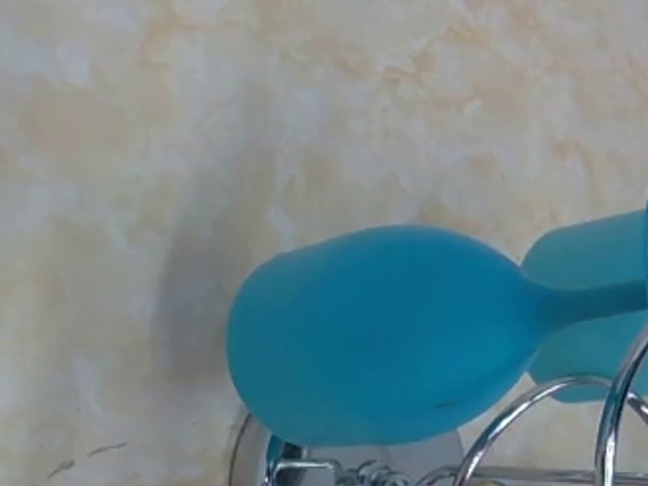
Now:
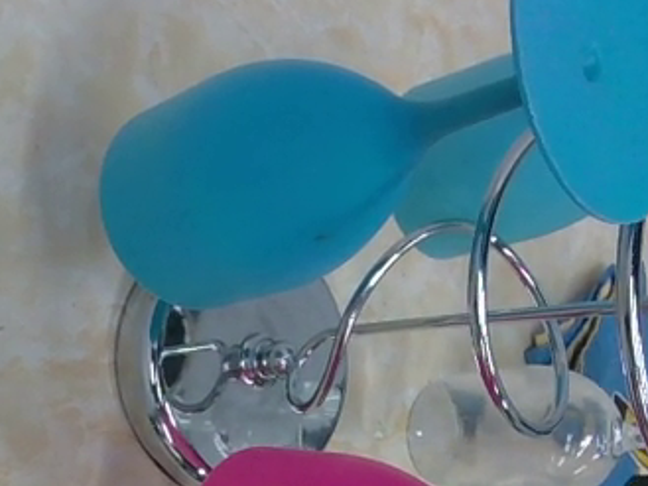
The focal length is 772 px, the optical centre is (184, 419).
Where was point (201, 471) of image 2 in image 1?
out of view
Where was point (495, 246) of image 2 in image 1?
[632, 404]
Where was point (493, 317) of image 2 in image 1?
[621, 480]
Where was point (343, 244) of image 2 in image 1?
[464, 411]
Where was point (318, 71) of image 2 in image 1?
[447, 245]
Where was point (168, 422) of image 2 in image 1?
out of view
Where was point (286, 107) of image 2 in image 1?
[413, 279]
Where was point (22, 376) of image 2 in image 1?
out of view
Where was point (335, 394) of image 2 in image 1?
out of view
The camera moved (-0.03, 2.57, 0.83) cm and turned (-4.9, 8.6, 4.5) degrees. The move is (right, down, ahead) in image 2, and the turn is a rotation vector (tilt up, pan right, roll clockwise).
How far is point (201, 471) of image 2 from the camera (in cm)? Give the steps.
In image 1: out of view, so can't triangulate
Depth by eye: about 38.5 cm
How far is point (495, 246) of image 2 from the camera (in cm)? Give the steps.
In image 1: (632, 404)
Lens distortion: small
Without the rotation = (632, 404) rotated by (4.9, -8.6, -4.5) degrees = (486, 312)
Shift in y = 312 - 246 = 66 px
Pixels from centre = 312 - 419 = -107 px
Depth = (focal length * move down - pixels from centre * move ahead) / shift = (772 * 2.57 - (-107) * 0.83) / 66 = (1984.04 - (-88.81)) / 66 = 2072.85 / 66 = 31.4 cm
